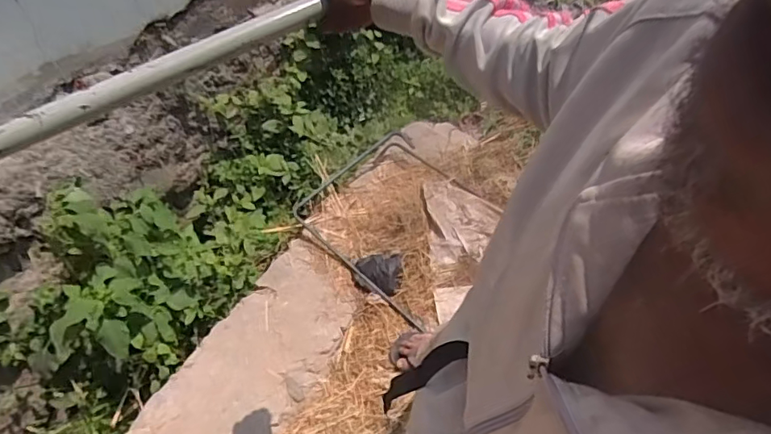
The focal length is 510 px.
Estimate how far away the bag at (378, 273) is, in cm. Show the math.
Edges: (352, 275), (402, 275)
Actual span ≈ 15.3 cm
Span in the image = 402 − 352 = 50 px
Distance from the camera = focal length × actual span ÷ span in the image = 510 × 15.3 ÷ 50 = 156.1 cm
